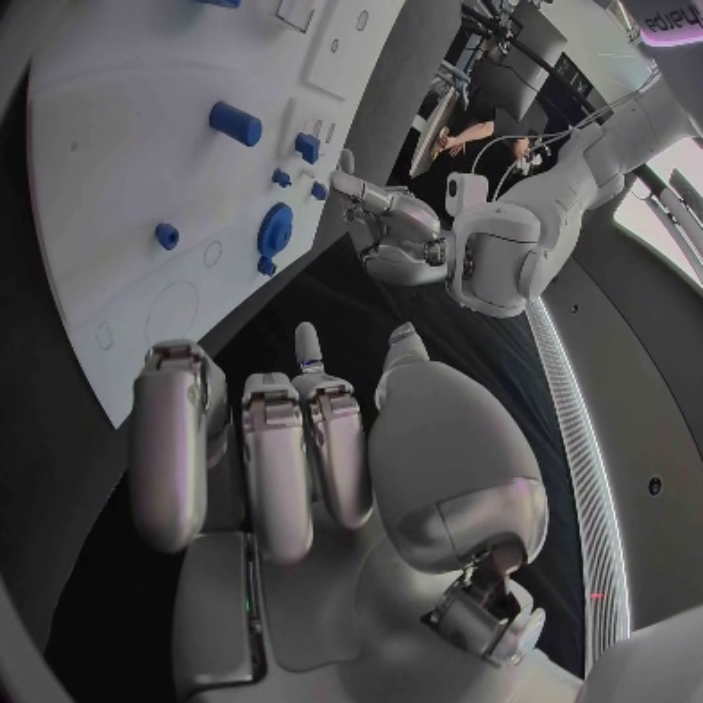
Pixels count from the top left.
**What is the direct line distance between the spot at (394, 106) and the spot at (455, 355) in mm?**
Just about 973mm.

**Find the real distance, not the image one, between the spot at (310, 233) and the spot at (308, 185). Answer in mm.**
I'd say 102mm.

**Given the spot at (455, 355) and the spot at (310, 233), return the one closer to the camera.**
The spot at (310, 233), it seems.

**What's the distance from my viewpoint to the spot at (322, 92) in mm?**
Estimated at 209mm.

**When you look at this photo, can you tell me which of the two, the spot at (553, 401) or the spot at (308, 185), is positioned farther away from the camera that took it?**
The spot at (553, 401) sits farther back.

